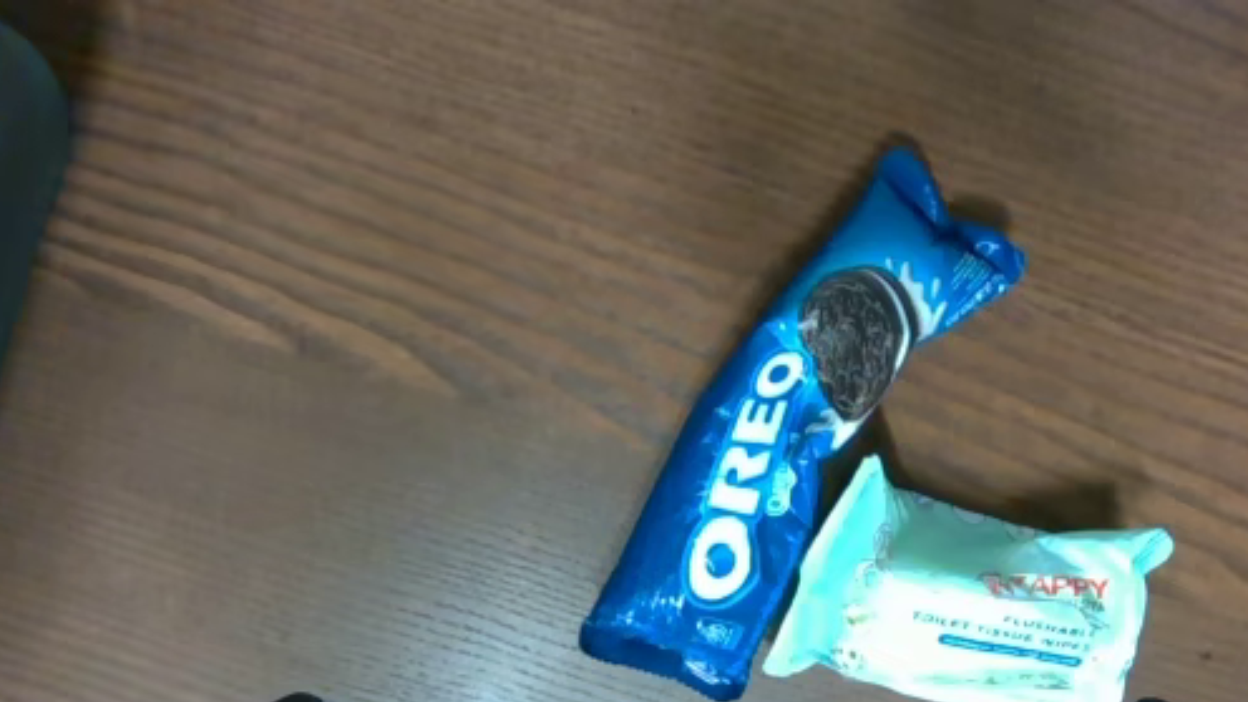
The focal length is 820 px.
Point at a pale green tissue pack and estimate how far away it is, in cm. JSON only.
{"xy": [977, 617], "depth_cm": 26.2}
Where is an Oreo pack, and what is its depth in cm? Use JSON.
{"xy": [786, 454], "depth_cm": 26.6}
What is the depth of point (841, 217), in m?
0.29
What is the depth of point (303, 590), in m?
0.29
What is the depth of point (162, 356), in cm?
28.9
